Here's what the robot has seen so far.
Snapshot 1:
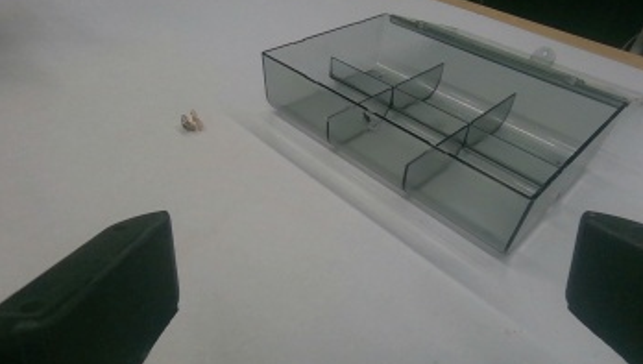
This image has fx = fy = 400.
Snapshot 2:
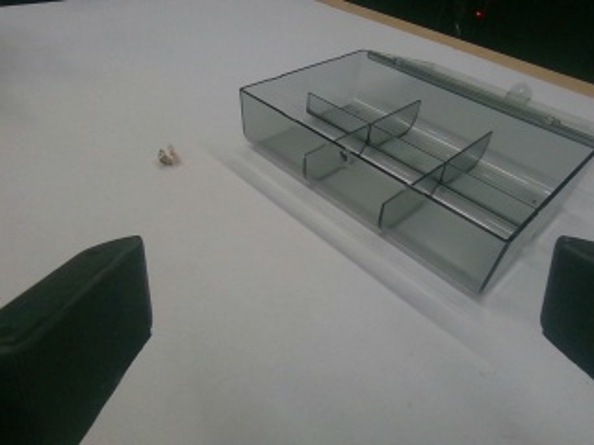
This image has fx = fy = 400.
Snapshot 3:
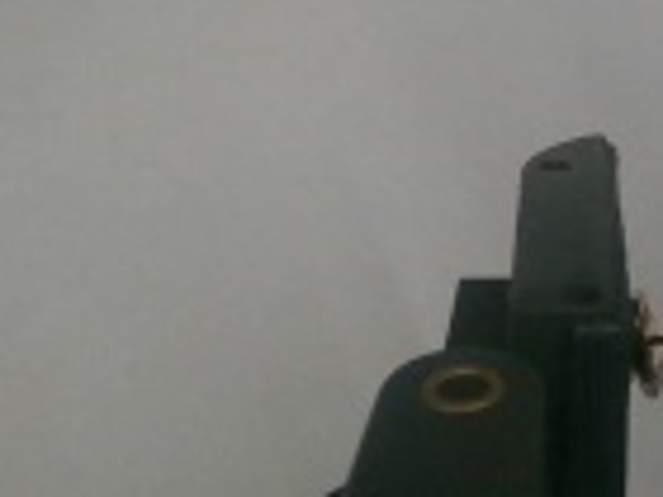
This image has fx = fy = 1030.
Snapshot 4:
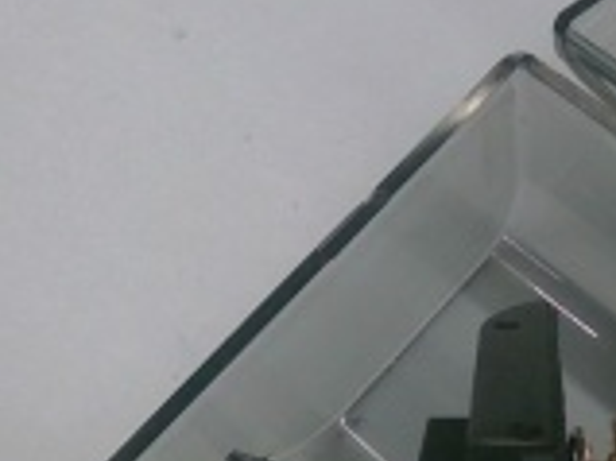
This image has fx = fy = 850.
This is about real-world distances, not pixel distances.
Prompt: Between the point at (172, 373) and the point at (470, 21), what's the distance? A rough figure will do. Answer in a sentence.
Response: Going straight from the point at (172, 373) to the point at (470, 21) covers 3 in.

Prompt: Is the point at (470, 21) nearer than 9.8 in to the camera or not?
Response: Yes.

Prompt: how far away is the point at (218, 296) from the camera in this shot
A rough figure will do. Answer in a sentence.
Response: The distance from the camera to the point at (218, 296) is 6 in.

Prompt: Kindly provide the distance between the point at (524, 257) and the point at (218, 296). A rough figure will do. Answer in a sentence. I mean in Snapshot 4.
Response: The estimated distance from the point at (218, 296) to the point at (524, 257) is 2 in.

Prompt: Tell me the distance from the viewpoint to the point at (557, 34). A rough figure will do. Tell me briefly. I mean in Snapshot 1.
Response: The depth at the point at (557, 34) is 17 in.

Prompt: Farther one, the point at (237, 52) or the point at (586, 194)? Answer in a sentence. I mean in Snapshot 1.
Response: For the point at (237, 52) versus the point at (586, 194), the deeper object is the point at (237, 52).

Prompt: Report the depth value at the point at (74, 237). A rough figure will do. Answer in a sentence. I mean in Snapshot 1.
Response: The distance between the lens and the point at (74, 237) is 8 in.

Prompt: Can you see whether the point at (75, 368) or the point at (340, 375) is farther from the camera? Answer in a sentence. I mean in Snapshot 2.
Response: Comparing how far the point at (75, 368) and the point at (340, 375) are from the camera, the farther is the point at (340, 375).

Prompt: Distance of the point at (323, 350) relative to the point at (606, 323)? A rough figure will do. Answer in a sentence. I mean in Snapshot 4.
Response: The estimated distance from the point at (323, 350) to the point at (606, 323) is 2 in.

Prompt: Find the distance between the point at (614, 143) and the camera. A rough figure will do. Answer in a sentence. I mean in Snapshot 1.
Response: The point at (614, 143) appears at a camera distance of 11 in.

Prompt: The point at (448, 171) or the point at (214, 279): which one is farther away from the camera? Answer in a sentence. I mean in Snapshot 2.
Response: In terms of distance to the camera, between the point at (448, 171) and the point at (214, 279) the larger belongs to the point at (448, 171).

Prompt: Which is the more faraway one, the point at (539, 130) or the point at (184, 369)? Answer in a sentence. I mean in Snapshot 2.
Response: Between the point at (184, 369) and the point at (539, 130), the one that lies farther from the camera is the point at (539, 130).

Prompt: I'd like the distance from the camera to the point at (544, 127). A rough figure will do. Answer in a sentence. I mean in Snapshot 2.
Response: In camera coordinates, the point at (544, 127) has a depth of 10 in.

